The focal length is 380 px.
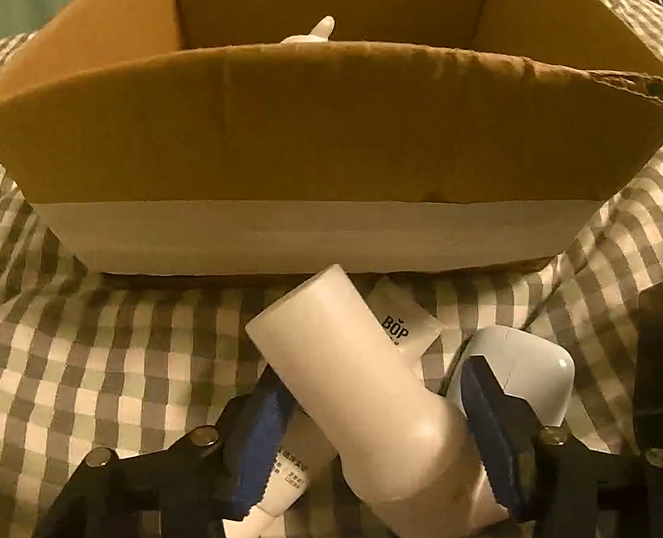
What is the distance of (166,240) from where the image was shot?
11.8 centimetres

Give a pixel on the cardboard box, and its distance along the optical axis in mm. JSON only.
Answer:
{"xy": [330, 143], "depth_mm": 85}

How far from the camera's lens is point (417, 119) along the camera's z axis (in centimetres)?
7.8

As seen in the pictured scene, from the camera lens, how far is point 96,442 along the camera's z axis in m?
0.11

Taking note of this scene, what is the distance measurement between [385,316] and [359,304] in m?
0.05

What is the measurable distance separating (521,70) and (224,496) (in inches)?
4.36

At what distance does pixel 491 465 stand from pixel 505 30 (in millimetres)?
230

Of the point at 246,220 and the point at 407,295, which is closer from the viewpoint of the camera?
the point at 246,220

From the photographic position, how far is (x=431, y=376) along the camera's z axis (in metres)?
0.14

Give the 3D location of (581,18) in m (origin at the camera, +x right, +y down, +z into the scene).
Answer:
(0.104, -0.111, 0.110)

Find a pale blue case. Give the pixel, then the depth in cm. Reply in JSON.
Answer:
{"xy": [533, 370], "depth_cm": 13.0}

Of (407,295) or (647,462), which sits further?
(407,295)

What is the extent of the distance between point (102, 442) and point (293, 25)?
0.26 metres

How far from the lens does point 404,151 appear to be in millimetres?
87

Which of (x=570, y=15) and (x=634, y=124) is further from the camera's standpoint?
(x=570, y=15)

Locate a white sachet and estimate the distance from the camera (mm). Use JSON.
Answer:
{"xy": [401, 327], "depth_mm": 147}

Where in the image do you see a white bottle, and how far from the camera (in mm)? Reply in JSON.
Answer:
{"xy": [343, 358], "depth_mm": 93}

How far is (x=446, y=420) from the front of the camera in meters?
0.10

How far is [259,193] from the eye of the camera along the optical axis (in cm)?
9.9

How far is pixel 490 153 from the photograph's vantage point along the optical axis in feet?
0.29

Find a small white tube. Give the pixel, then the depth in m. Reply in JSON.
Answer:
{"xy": [281, 486], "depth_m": 0.107}

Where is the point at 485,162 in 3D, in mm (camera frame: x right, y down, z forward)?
(40, -28, 90)
